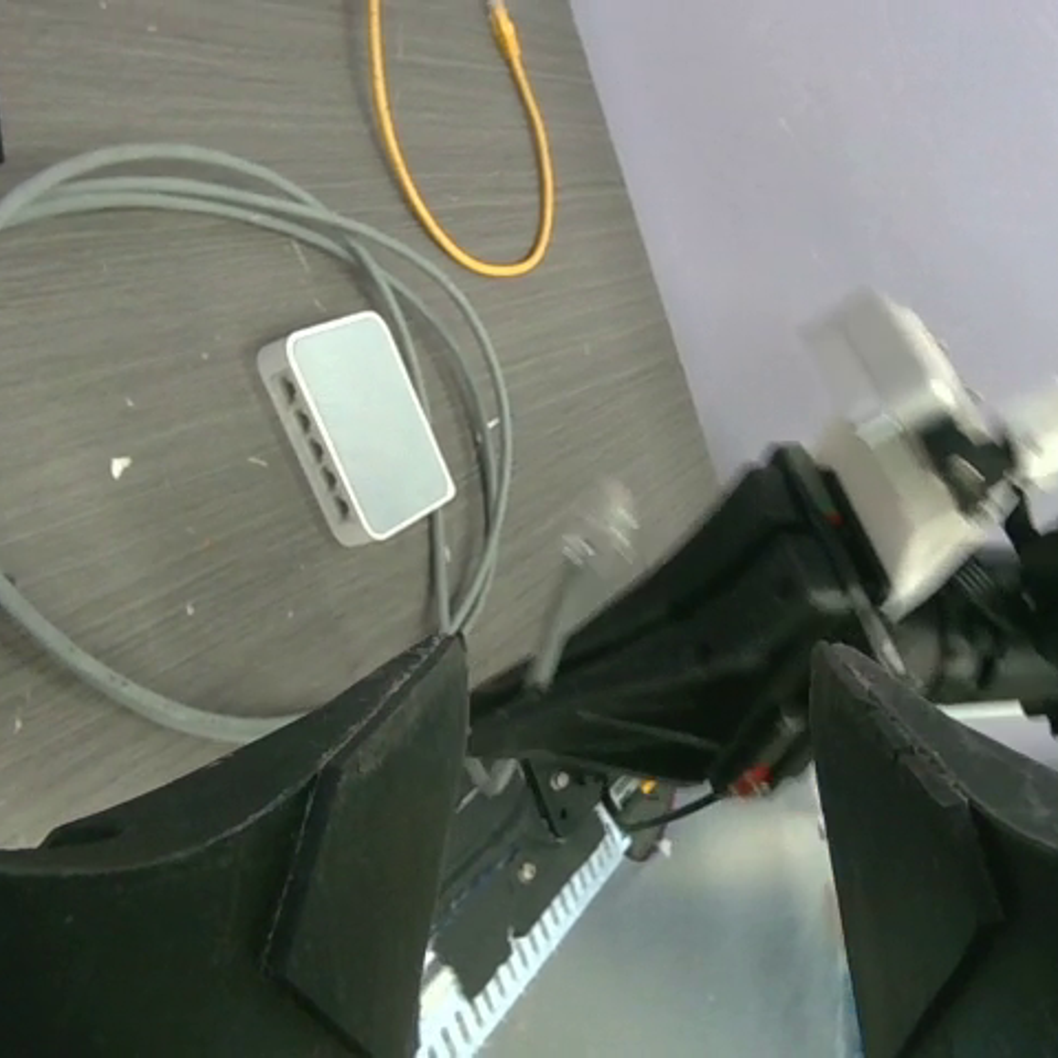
**Could you tell me how long the small white box is in the real world?
a) 16.8 in b) 4.1 in c) 8.3 in**
b)

**Measure the width of the small white box from the image.
a) 1.0 in b) 4.3 in c) 1.7 in d) 2.7 in**
d)

